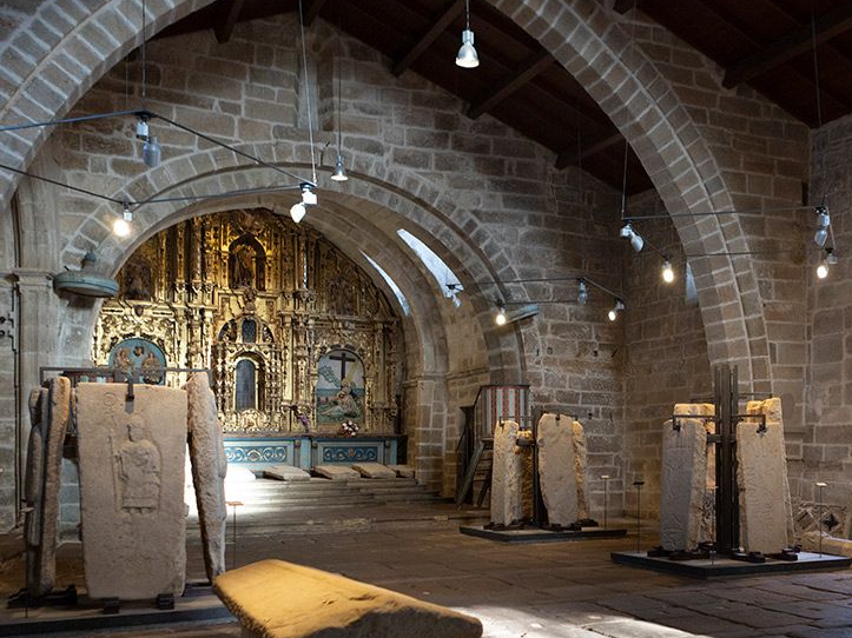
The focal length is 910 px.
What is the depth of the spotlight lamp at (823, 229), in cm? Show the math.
Endpoints: (824, 205), (820, 248)
Real size ~ 38.9 cm
Apparent size = sqrt((824 - 820)**2 + (248 - 205)**2) = 43 px
Distance = focal length * real size / apparent size = 910 * 38.9 / 43 = 823.2 cm
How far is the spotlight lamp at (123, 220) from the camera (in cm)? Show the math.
Endpoints: (124, 203), (121, 237)
Real size ~ 32.2 cm
Apparent size = sqrt((124 - 121)**2 + (237 - 203)**2) = 34 px
Distance = focal length * real size / apparent size = 910 * 32.2 / 34 = 861.8 cm
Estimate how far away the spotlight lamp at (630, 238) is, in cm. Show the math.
Endpoints: (622, 225), (641, 251)
Real size ~ 32.8 cm
Apparent size = sqrt((641 - 622)**2 + (251 - 225)**2) = 32 px
Distance = focal length * real size / apparent size = 910 * 32.8 / 32 = 932.7 cm
